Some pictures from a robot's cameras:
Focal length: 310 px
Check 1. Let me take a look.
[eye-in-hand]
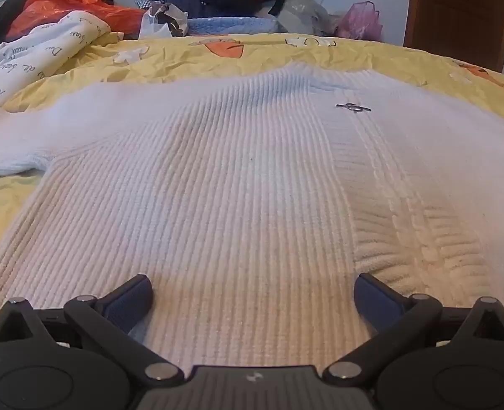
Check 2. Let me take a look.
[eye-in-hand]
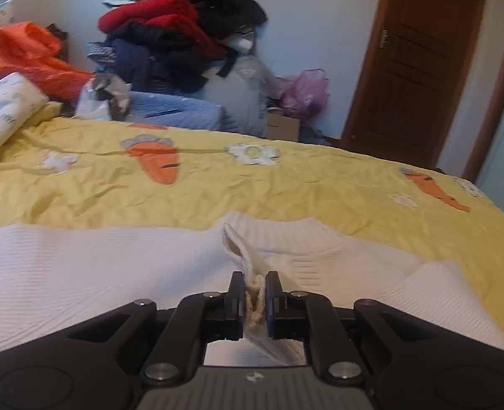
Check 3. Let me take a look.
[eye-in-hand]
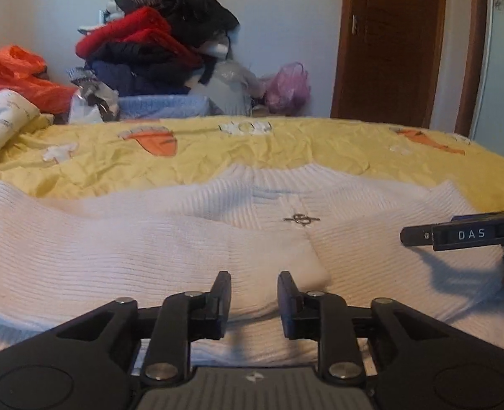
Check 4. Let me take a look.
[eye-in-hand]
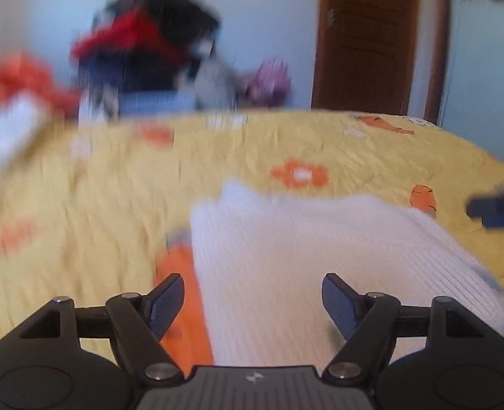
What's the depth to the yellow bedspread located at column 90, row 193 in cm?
39.8 cm.
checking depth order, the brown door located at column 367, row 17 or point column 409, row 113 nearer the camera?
The brown door located at column 367, row 17.
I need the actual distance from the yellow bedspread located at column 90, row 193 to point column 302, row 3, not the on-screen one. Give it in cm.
233.3 cm.
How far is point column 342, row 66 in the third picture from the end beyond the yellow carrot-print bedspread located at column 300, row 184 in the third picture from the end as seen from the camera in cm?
156.7 cm.
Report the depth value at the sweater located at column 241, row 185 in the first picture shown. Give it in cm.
20.2 cm.
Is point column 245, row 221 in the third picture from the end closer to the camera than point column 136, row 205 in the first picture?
No.
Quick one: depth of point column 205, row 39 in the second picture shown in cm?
147.9 cm.
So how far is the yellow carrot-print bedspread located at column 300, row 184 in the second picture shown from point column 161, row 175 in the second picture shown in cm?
21.6 cm.
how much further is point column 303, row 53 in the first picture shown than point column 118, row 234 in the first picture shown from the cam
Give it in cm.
31.1 cm.
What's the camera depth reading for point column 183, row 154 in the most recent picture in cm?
52.8 cm.
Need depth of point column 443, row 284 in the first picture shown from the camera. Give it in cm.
14.1 cm.
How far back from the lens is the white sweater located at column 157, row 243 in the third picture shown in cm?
22.7 cm.
